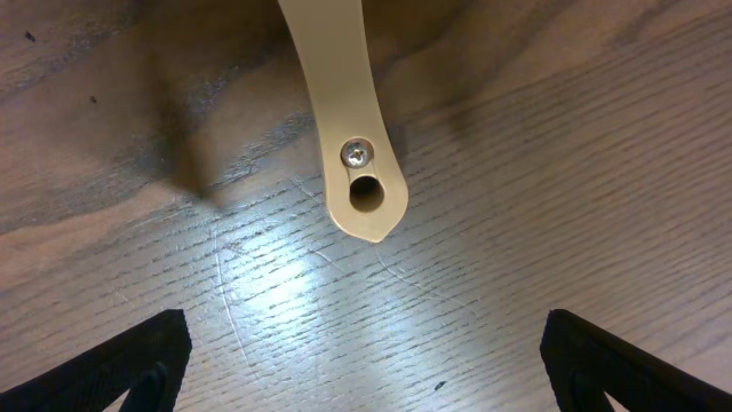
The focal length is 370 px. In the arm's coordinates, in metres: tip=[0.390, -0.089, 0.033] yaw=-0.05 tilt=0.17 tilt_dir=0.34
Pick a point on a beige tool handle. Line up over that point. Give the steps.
Beige tool handle: pixel (367, 195)
Spot straight below the gripper: (343, 257)
Gap right in the picture ~ 0.007 m
Gap up in the picture ~ 0.028 m
Picture right, in the arm's axes = (cos(yaw), sin(yaw)) = (cos(-0.05), sin(-0.05)) = (0.999, -0.050)
Picture up, in the arm's axes = (-sin(yaw), cos(yaw)) = (0.050, 0.999)
Move = gap right * picture right + gap up * picture up = 0.007 * (0.999, -0.050) + 0.028 * (0.050, 0.999) = (0.008, 0.028) m
Goal = tip + move = (0.390, -0.089) + (0.008, 0.028) = (0.398, -0.061) m
Length of the move = sqrt(0.008**2 + 0.028**2) = 0.029 m
Lined up before moving (within 0.02 m)? 0.029 >= 0.02, so no
